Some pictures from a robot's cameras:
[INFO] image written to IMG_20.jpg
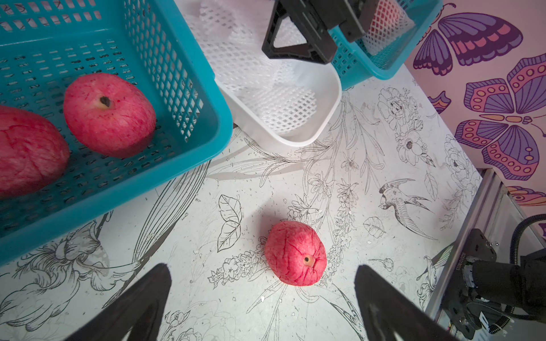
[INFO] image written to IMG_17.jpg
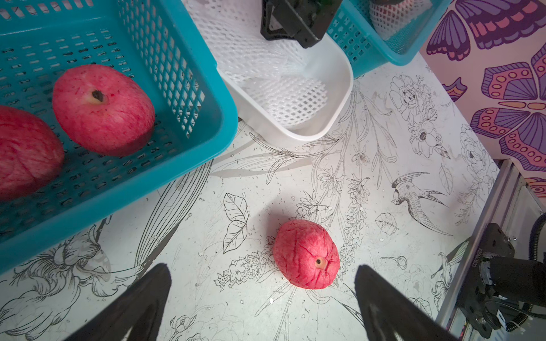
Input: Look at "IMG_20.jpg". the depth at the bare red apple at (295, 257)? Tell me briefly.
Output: 0.20 m.
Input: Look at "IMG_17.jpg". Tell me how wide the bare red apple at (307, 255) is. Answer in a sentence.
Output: My estimate is 0.07 m.
